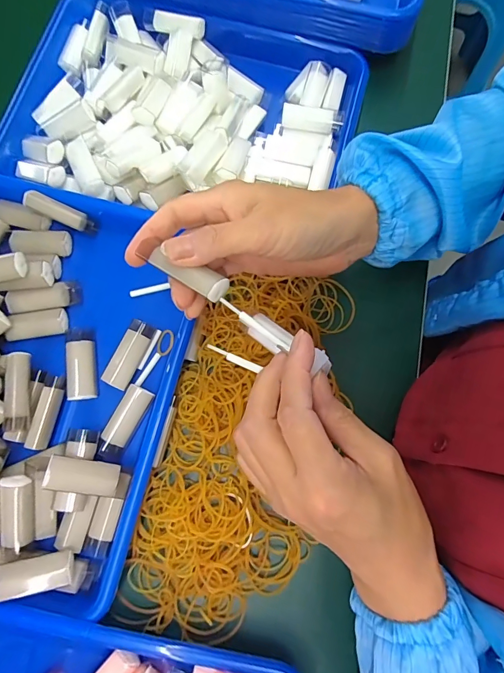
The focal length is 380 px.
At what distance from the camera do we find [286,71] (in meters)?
0.414

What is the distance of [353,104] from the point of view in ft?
1.339

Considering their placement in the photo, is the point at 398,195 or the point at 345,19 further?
the point at 345,19

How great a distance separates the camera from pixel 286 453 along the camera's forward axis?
0.639ft

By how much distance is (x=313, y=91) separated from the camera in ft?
1.258

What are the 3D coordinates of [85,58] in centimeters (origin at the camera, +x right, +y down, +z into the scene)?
(-17.3, -28.9, 39.6)

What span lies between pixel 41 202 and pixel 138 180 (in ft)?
0.281

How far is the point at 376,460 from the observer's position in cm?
20.1

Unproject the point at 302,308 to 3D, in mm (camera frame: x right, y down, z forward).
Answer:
(47, -26, 348)

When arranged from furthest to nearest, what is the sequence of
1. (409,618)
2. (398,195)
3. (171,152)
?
1. (171,152)
2. (398,195)
3. (409,618)

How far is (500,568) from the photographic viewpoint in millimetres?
190

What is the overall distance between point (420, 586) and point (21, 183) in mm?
434

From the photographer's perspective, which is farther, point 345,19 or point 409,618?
point 345,19

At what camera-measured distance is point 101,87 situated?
373 millimetres

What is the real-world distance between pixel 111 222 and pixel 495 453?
349mm

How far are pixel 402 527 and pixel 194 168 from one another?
0.304 metres

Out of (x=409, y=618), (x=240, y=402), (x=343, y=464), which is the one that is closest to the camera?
(x=343, y=464)

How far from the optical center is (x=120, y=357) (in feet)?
1.074

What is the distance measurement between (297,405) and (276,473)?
3.8 cm

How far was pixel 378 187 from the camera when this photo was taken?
238mm

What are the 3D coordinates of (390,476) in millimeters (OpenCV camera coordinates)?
(74, 75, 199)

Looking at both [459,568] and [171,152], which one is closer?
[459,568]

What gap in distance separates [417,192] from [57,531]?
367 mm
